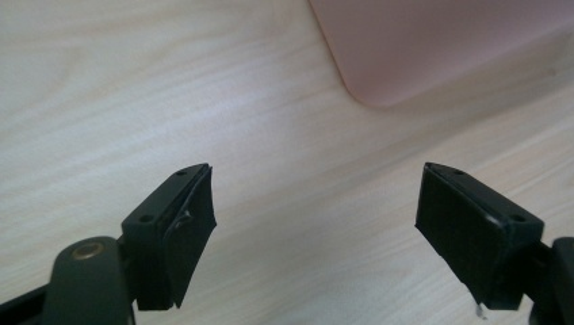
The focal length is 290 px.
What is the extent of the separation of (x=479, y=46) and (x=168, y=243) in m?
0.23

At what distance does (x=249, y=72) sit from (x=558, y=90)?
0.23m

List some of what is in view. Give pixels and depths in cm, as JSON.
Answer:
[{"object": "pink box", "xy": [433, 46], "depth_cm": 19.3}]

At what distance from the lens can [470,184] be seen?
0.268 ft

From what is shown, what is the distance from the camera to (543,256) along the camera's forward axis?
0.212 ft

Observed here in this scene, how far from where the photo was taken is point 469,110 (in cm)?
19.7

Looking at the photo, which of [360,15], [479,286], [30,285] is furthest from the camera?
[360,15]

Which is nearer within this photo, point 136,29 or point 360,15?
point 136,29

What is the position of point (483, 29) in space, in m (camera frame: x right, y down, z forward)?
(0.136, -0.093, 0.202)

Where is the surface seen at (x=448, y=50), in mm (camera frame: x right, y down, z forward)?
(108, -75, 195)

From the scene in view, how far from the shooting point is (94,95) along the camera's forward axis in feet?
0.50

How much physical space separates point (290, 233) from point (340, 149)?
5.8 centimetres

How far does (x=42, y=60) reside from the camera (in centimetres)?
14.7

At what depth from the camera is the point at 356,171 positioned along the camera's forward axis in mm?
179

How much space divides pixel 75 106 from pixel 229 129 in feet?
0.26

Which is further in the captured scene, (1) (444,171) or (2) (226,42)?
(2) (226,42)

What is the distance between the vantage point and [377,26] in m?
0.18

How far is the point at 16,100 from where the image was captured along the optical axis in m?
0.14
